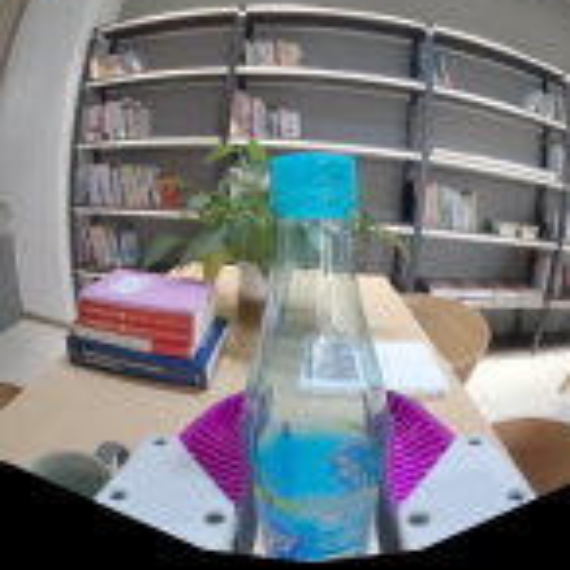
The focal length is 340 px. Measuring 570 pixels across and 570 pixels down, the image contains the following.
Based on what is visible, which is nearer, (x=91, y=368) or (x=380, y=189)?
(x=91, y=368)

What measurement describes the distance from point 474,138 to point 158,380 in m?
2.27

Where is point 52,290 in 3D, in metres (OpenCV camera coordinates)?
(-1.650, 0.085, 1.992)

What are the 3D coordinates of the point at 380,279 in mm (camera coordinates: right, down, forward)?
(311, -17, 1087)

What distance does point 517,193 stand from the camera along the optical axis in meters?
1.94

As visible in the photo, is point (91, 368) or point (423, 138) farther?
point (423, 138)

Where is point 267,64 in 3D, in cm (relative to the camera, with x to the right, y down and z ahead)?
(-12.7, -126.6, 167.7)

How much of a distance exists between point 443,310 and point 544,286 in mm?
1680

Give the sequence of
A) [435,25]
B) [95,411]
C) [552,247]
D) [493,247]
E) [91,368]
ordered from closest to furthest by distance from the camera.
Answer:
1. [95,411]
2. [91,368]
3. [435,25]
4. [552,247]
5. [493,247]

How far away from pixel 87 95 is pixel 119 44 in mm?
473

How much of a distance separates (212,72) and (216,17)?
16.94 inches

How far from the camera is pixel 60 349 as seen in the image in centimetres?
179.3

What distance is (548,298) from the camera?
1841mm

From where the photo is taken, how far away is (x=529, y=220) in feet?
6.54

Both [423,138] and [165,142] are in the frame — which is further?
[165,142]

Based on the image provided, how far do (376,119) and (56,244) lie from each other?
224.5 cm

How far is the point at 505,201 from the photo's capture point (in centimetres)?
196.7

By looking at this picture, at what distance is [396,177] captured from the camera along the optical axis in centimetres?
199.9

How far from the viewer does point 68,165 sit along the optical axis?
181.6 centimetres

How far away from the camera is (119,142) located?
176.5cm

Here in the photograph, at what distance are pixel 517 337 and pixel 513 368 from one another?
1.694 ft

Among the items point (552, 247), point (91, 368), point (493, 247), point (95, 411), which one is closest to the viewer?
point (95, 411)

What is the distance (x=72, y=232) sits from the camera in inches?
77.42
